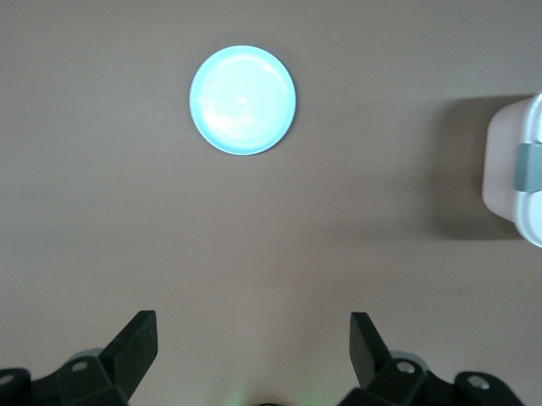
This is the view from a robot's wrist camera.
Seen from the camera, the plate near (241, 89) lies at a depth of 58.1cm.
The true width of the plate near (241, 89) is 18.7cm.
